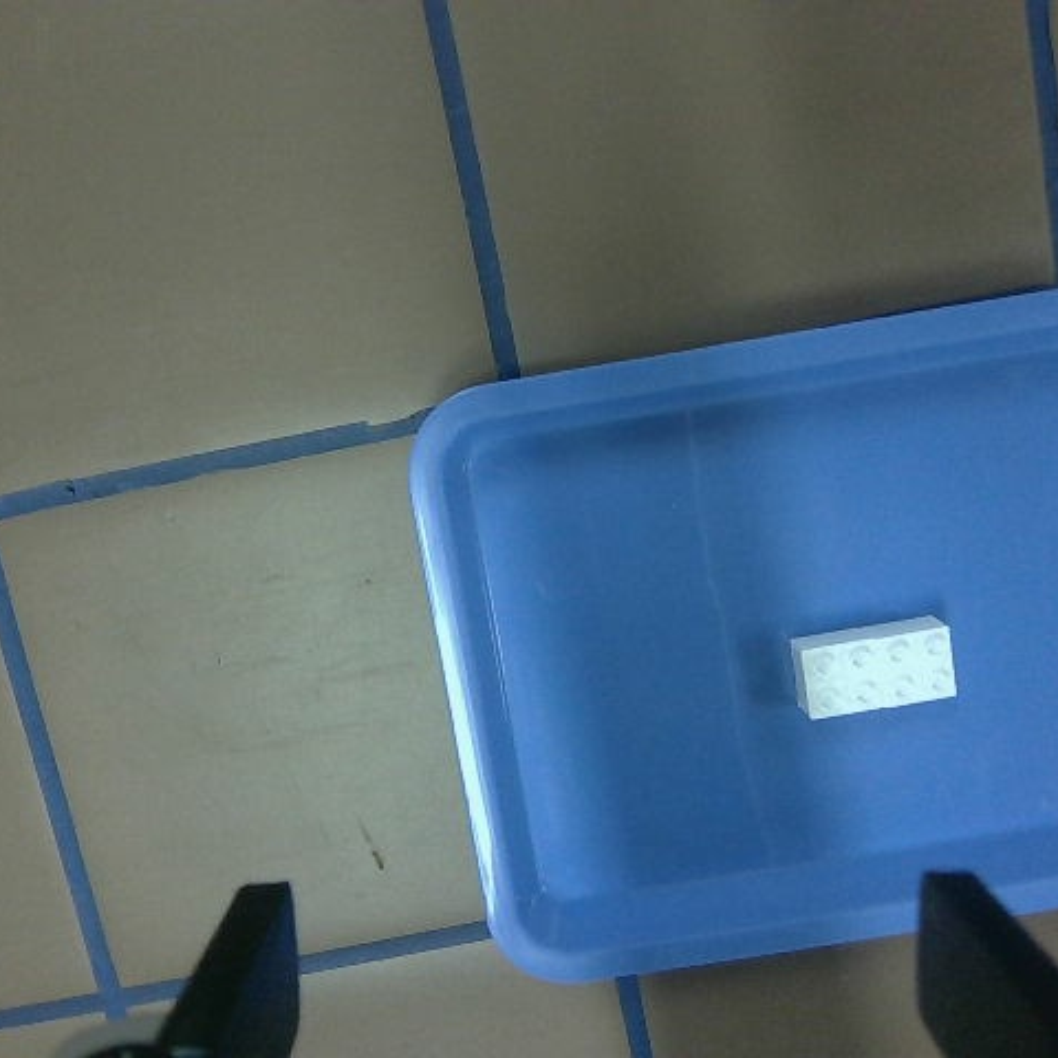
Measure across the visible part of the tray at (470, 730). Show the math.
True size: about 26.5 cm
Edges: (801, 334), (900, 934)
Size in pixels = sqrt((900 - 801)^2 + (934 - 334)^2) = 608 px
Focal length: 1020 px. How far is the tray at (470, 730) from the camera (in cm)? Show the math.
Depth = focal length * true size / size in pixels = 1020 * 26.5 / 608 = 44.5 cm
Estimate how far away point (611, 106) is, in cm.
42.5
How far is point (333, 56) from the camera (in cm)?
42.1
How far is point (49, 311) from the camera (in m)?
0.436
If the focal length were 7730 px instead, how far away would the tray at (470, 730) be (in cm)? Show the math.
Depth = focal length * true size / size in pixels = 7730 * 26.5 / 608 = 336.9 cm
